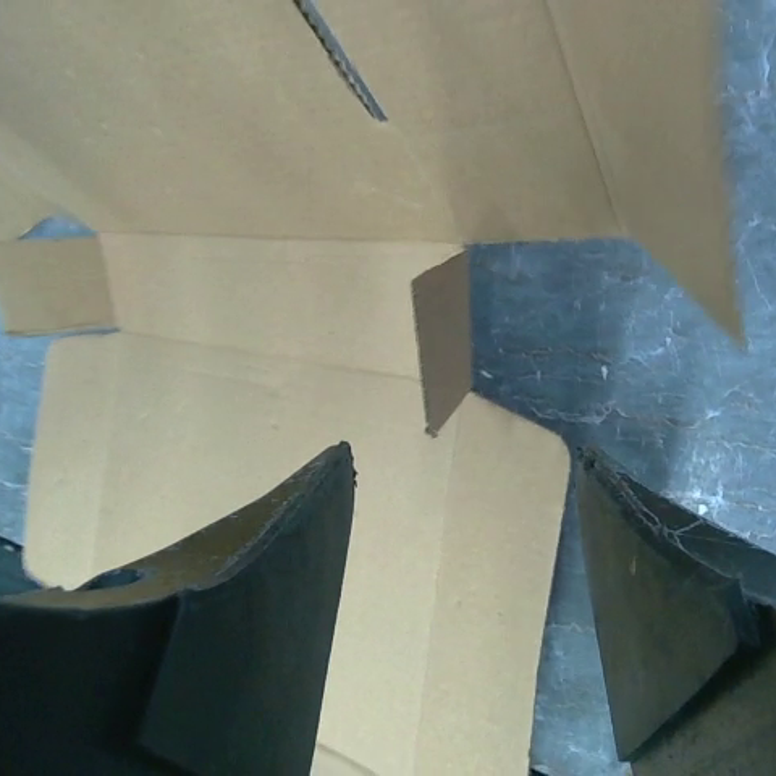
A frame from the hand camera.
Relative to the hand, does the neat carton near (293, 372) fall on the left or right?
Hmm, left.

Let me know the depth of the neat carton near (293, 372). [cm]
Roughly 34.9 centimetres.

